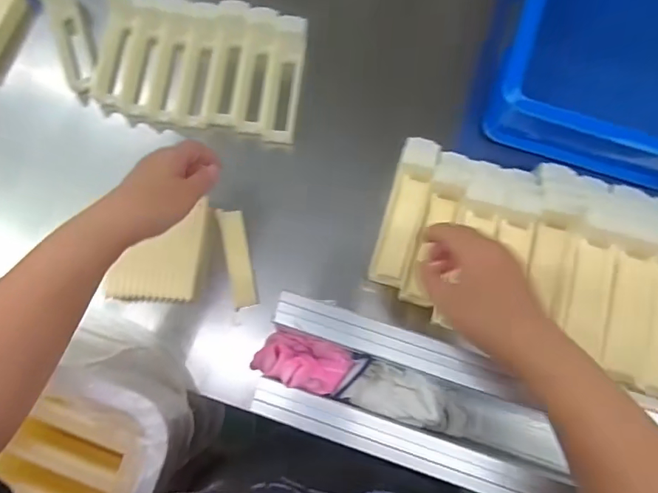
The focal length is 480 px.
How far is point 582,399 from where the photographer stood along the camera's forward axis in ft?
1.045

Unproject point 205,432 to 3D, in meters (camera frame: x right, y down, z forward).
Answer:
(-0.154, 0.230, 0.584)

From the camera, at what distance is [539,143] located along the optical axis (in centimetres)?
57.3

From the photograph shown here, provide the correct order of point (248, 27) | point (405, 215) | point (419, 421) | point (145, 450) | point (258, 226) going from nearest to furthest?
point (145, 450), point (419, 421), point (405, 215), point (248, 27), point (258, 226)

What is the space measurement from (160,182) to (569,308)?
37.7 centimetres

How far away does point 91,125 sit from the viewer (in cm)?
59.7

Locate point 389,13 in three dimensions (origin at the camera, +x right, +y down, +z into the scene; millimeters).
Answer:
(256, -1010, 2100)

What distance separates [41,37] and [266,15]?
0.298 metres

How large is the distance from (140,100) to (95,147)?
9.0 cm

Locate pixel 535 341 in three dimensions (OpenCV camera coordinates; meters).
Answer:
(0.137, 0.063, 0.331)

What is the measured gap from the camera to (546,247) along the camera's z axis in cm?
49.1

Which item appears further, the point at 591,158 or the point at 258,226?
the point at 258,226

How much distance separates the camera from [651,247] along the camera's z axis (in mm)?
475

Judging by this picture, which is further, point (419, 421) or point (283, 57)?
point (283, 57)

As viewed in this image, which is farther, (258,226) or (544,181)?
(258,226)

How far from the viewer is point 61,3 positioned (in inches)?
22.45

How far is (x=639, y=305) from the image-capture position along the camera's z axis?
1.507 ft

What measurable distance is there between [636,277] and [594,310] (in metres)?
0.053

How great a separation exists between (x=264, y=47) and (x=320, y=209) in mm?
279

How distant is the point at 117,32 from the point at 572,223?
0.568m

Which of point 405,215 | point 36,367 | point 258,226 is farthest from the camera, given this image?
point 258,226

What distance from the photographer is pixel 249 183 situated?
2.320 feet

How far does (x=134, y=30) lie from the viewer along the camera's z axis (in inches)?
23.10
